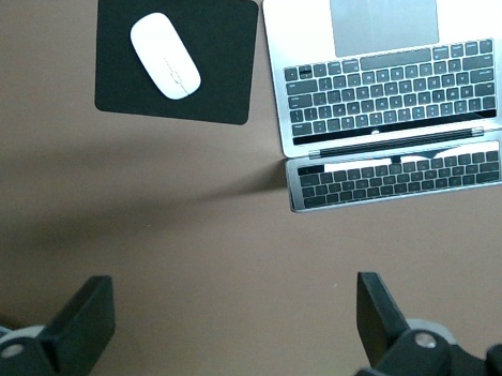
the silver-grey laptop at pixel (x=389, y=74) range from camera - 54 centimeters
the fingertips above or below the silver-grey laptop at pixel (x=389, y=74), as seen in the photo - below
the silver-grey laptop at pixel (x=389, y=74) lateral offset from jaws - right: 17 centimeters
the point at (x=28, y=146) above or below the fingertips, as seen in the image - above
